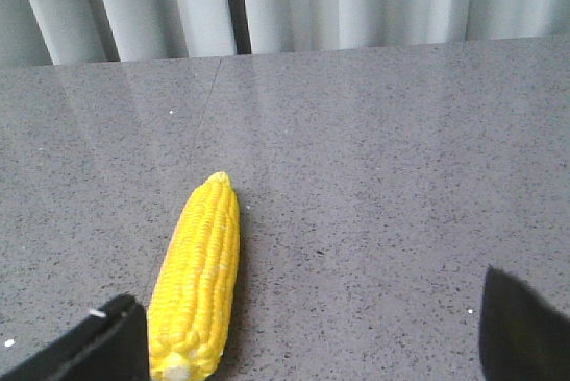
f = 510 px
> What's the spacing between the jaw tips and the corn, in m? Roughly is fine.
0.20 m
